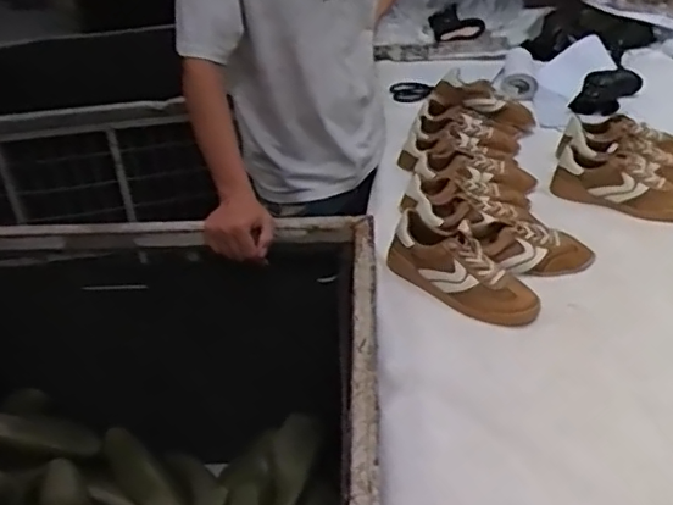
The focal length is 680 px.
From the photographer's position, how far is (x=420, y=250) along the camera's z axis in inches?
41.37

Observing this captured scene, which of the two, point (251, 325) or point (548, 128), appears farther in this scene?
point (548, 128)

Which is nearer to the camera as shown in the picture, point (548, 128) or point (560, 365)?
point (560, 365)

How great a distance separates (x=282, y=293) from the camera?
115.0cm

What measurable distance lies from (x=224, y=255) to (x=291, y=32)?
421mm

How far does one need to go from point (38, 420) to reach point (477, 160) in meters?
0.953

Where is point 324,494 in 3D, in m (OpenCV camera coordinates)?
(-0.020, 0.418, 1.177)

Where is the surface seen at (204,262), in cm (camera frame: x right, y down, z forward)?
(-21.5, 1.7, 110.5)

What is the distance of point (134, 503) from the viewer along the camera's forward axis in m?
1.209

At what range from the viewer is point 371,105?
138.2cm

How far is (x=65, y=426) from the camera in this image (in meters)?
1.256

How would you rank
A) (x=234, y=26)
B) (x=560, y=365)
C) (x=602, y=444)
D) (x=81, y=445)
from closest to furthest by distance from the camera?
(x=602, y=444) < (x=560, y=365) < (x=234, y=26) < (x=81, y=445)

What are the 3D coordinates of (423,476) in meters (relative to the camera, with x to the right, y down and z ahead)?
(0.100, 0.256, 0.780)

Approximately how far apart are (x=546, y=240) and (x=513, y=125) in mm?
478

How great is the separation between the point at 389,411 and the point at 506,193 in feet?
1.878

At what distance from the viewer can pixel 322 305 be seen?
1148 mm

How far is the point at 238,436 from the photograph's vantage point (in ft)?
4.316

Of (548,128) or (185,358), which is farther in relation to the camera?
(548,128)

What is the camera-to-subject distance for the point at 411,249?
1.063 meters

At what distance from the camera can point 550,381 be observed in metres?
0.925

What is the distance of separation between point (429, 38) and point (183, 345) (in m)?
1.327

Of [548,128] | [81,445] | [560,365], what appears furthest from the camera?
[548,128]

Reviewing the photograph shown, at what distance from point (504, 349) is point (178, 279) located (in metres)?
0.535
